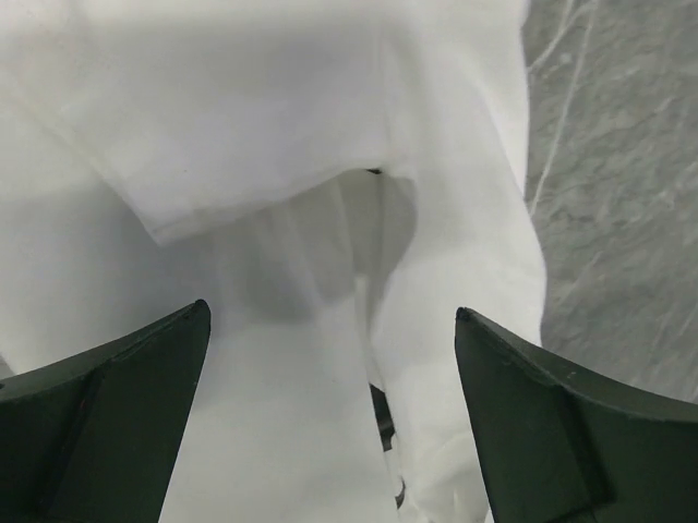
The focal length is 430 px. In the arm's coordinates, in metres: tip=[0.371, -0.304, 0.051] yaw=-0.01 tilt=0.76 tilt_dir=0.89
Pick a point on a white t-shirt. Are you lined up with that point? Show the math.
White t-shirt: pixel (212, 120)
Where the gripper would land, going straight down: (295, 287)
Gap right in the picture: about -0.029 m
Gap up in the picture: about 0.065 m
Picture right, in the arm's axes = (cos(yaw), sin(yaw)) = (cos(-0.01), sin(-0.01)) = (1.000, -0.010)
Picture up, in the arm's axes = (-sin(yaw), cos(yaw)) = (0.010, 1.000)
Move = gap right * picture right + gap up * picture up = -0.029 * (1.000, -0.010) + 0.065 * (0.010, 1.000) = (-0.028, 0.065) m
Goal = tip + move = (0.371, -0.304) + (-0.028, 0.065) = (0.343, -0.239) m
Length of the move = sqrt((-0.028)^2 + 0.065^2) = 0.071 m
Lined up (within 0.02 m)? 0.071 >= 0.02, so no
